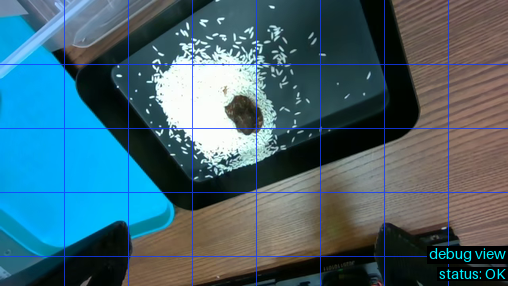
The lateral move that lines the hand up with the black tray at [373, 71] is 112mm to the right.
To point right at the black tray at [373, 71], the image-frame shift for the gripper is up.
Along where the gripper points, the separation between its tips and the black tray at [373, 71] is 173mm.
